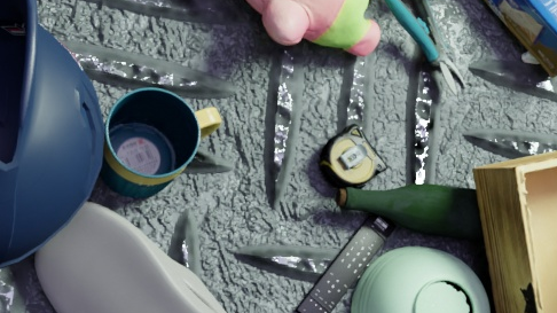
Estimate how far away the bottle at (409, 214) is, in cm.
109.8
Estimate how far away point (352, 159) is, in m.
1.074
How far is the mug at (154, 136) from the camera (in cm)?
98.0
